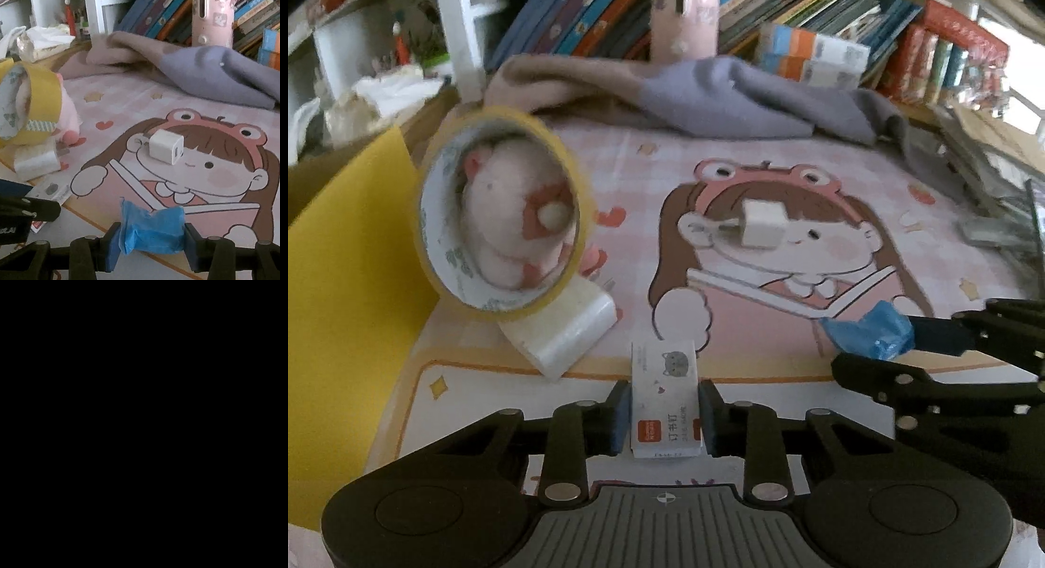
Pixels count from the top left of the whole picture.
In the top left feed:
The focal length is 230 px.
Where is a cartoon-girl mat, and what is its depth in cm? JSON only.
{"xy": [266, 200], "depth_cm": 20.4}
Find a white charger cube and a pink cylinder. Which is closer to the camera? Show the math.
White charger cube: pixel (166, 147), depth ≈ 23.3 cm
Pink cylinder: pixel (212, 12), depth ≈ 33.1 cm
Depths: 23.3 < 33.1
Answer: white charger cube
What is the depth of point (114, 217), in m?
0.20
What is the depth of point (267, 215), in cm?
19.1
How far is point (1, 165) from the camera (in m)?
0.27
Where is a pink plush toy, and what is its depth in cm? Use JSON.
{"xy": [68, 110], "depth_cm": 25.8}
